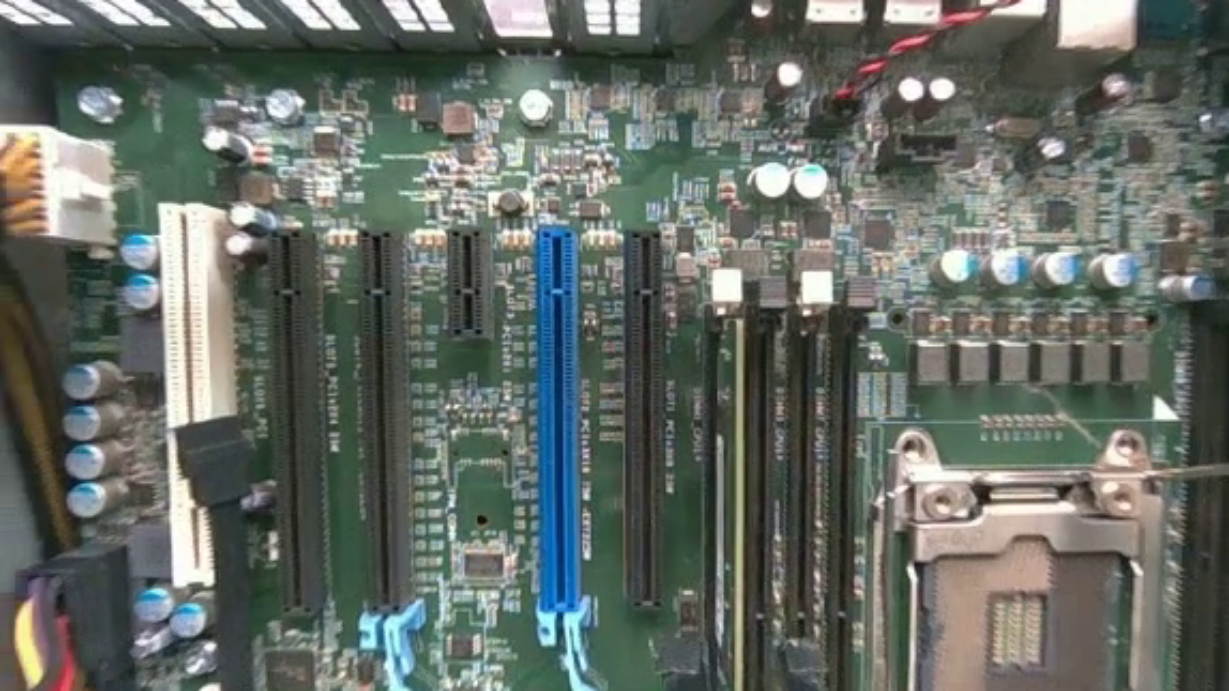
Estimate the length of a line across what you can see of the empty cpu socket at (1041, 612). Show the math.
Physical span ≈ 6.6 cm
Edge pixels: (909, 610), (1156, 614)
Apparent span = √((1156 − 909)² + (614 − 610)²) = 247 px
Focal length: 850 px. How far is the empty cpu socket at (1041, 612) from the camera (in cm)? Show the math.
Depth = focal length × physical span / apparent span = 850 × 6.6 / 247 = 22.7 cm
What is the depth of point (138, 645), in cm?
19.1
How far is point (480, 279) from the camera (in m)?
0.192
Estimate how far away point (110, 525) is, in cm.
20.0
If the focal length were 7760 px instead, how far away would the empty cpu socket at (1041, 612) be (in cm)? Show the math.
Depth = focal length × physical span / apparent span = 7760 × 6.6 / 247 = 207.4 cm
